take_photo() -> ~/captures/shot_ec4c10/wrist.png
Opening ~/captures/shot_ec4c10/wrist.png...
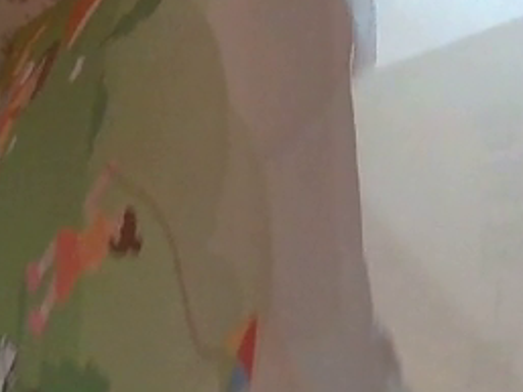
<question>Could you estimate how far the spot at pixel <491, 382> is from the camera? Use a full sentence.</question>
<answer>Looking through the camera, the spot at pixel <491, 382> is about 24 cm away.</answer>
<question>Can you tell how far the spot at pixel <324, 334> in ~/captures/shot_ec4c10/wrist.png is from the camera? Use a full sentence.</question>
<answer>From the lens, the spot at pixel <324, 334> in ~/captures/shot_ec4c10/wrist.png is about 13 cm away.</answer>
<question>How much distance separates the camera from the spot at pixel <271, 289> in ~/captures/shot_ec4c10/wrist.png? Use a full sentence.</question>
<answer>From where the picture was taken, the spot at pixel <271, 289> in ~/captures/shot_ec4c10/wrist.png is about 15 cm away.</answer>
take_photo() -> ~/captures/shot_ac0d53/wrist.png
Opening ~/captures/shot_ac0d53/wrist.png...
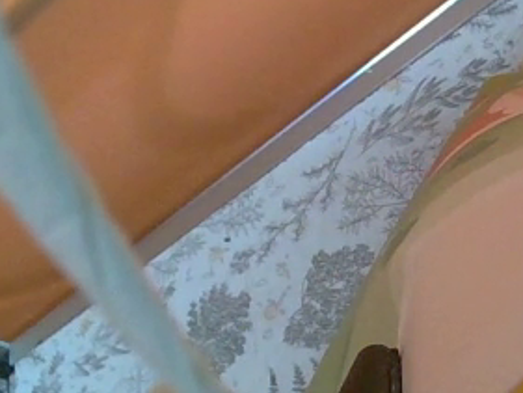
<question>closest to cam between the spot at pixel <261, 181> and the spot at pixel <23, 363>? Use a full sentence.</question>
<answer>Of the two, the spot at pixel <261, 181> and the spot at pixel <23, 363>, the one nearest the camera is the spot at pixel <261, 181>.</answer>
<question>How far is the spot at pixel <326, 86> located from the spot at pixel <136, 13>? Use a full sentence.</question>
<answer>The distance from the spot at pixel <326, 86> to the spot at pixel <136, 13> is 14 cm.</answer>
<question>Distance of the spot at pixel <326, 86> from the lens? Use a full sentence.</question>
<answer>The spot at pixel <326, 86> is at a depth of 52 cm.</answer>
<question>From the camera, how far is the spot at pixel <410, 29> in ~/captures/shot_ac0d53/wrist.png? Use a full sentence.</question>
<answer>The estimated depth of the spot at pixel <410, 29> in ~/captures/shot_ac0d53/wrist.png from the camera is 49 cm.</answer>
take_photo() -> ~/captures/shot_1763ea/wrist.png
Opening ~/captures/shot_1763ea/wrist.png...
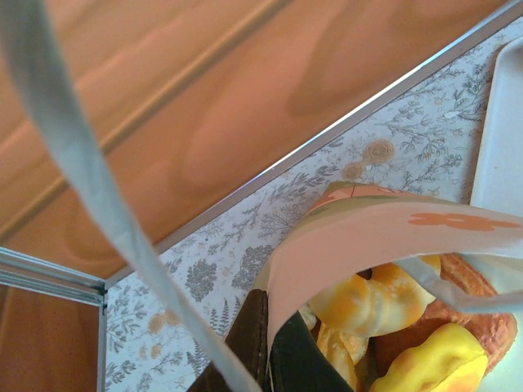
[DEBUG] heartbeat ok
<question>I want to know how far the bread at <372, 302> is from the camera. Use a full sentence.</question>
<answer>The bread at <372, 302> lies at roughly 18 cm from the camera.</answer>
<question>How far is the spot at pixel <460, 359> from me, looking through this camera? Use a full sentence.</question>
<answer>By my estimate, the spot at pixel <460, 359> is 18 cm from the camera.</answer>
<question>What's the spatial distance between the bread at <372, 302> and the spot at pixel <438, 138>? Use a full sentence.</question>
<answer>The distance from the bread at <372, 302> to the spot at pixel <438, 138> is 28 cm.</answer>
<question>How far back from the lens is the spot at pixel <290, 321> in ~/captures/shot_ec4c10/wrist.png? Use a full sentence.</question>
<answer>The z-distance from the camera to the spot at pixel <290, 321> in ~/captures/shot_ec4c10/wrist.png is 14 cm.</answer>
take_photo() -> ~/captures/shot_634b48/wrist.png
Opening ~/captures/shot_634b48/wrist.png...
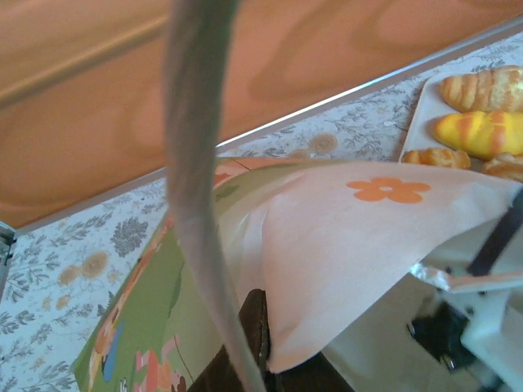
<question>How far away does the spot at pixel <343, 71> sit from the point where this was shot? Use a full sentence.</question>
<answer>The camera is separated from the spot at pixel <343, 71> by 50 cm.</answer>
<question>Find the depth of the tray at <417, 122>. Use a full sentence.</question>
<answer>Seen from the camera, the tray at <417, 122> lies at a depth of 42 cm.</answer>
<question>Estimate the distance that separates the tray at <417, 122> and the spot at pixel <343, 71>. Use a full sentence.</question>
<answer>The direct distance between the tray at <417, 122> and the spot at pixel <343, 71> works out to 15 cm.</answer>
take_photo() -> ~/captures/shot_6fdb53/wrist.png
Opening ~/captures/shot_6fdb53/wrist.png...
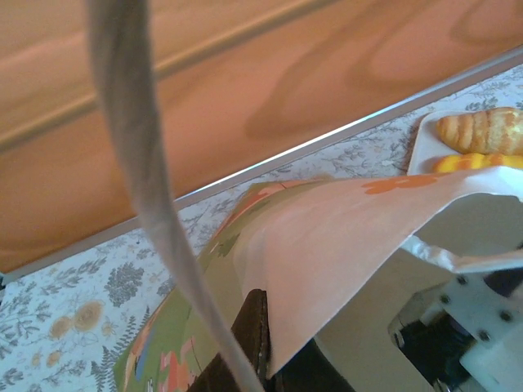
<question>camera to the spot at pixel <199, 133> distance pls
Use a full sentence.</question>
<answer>From the viewpoint of this photo, the spot at pixel <199, 133> is 46 cm away.</answer>
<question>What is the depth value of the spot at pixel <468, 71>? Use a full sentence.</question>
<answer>From the lens, the spot at pixel <468, 71> is about 50 cm away.</answer>
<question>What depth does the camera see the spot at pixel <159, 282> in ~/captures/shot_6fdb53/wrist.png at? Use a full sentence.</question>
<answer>In camera coordinates, the spot at pixel <159, 282> in ~/captures/shot_6fdb53/wrist.png has a depth of 42 cm.</answer>
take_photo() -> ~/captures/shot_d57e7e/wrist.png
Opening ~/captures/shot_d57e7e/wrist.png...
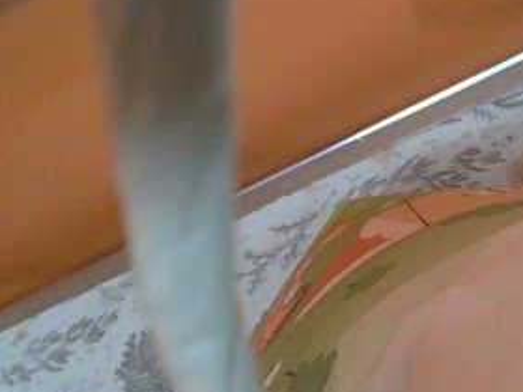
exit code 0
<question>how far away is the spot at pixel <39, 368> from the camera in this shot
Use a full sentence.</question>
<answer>The camera's distance to the spot at pixel <39, 368> comes out to 53 cm.</answer>
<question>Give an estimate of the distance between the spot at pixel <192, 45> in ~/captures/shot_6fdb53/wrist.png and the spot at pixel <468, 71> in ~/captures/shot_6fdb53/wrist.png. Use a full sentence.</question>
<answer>The vector from the spot at pixel <192, 45> in ~/captures/shot_6fdb53/wrist.png to the spot at pixel <468, 71> in ~/captures/shot_6fdb53/wrist.png has a length of 43 cm.</answer>
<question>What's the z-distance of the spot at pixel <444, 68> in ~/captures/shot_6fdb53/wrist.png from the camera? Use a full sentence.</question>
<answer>From where the picture was taken, the spot at pixel <444, 68> in ~/captures/shot_6fdb53/wrist.png is about 50 cm away.</answer>
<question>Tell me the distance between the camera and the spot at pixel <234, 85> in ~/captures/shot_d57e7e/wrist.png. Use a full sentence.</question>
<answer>The z-distance from the camera to the spot at pixel <234, 85> in ~/captures/shot_d57e7e/wrist.png is 46 cm.</answer>
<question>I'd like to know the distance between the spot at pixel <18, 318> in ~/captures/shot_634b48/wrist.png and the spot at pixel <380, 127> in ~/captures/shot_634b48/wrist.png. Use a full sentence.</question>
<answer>The spot at pixel <380, 127> in ~/captures/shot_634b48/wrist.png lies at a distance from the spot at pixel <18, 318> in ~/captures/shot_634b48/wrist.png of about 55 cm.</answer>
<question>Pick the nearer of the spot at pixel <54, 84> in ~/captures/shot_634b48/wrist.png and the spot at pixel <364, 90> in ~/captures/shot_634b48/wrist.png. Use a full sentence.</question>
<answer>Checking the spot at pixel <54, 84> in ~/captures/shot_634b48/wrist.png against the spot at pixel <364, 90> in ~/captures/shot_634b48/wrist.png, the one with less depth is the spot at pixel <54, 84> in ~/captures/shot_634b48/wrist.png.</answer>
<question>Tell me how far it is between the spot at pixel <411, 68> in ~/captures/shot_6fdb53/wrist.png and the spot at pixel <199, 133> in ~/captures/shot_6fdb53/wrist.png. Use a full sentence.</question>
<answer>Between the spot at pixel <411, 68> in ~/captures/shot_6fdb53/wrist.png and the spot at pixel <199, 133> in ~/captures/shot_6fdb53/wrist.png, the distance is 34 cm.</answer>
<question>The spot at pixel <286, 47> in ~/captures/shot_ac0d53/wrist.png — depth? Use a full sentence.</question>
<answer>Seen from the camera, the spot at pixel <286, 47> in ~/captures/shot_ac0d53/wrist.png lies at a depth of 50 cm.</answer>
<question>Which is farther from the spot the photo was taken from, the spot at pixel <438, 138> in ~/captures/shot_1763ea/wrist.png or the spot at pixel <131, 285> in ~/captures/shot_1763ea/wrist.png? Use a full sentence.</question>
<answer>Looking at the spot at pixel <438, 138> in ~/captures/shot_1763ea/wrist.png and the spot at pixel <131, 285> in ~/captures/shot_1763ea/wrist.png, the one further back is the spot at pixel <131, 285> in ~/captures/shot_1763ea/wrist.png.</answer>
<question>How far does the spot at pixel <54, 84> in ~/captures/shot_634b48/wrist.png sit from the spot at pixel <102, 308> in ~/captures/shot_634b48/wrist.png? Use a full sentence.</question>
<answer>A straight line from the spot at pixel <102, 308> in ~/captures/shot_634b48/wrist.png to the spot at pixel <54, 84> in ~/captures/shot_634b48/wrist.png would be 29 cm long.</answer>
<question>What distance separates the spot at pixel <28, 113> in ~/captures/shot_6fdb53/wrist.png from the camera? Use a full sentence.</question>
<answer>The spot at pixel <28, 113> in ~/captures/shot_6fdb53/wrist.png has a depth from the camera of 37 cm.</answer>
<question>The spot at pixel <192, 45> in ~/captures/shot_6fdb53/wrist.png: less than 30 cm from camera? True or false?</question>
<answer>False.</answer>
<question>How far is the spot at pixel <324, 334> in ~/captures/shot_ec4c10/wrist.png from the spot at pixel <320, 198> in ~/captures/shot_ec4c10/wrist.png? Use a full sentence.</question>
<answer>The distance of the spot at pixel <324, 334> in ~/captures/shot_ec4c10/wrist.png from the spot at pixel <320, 198> in ~/captures/shot_ec4c10/wrist.png is about 2 cm.</answer>
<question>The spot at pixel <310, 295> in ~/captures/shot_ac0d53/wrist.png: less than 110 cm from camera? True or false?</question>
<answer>True.</answer>
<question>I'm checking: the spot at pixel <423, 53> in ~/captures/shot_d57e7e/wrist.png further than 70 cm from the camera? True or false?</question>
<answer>False.</answer>
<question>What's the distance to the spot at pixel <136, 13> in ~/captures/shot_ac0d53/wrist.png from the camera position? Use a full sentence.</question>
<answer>Looking through the camera, the spot at pixel <136, 13> in ~/captures/shot_ac0d53/wrist.png is about 46 cm away.</answer>
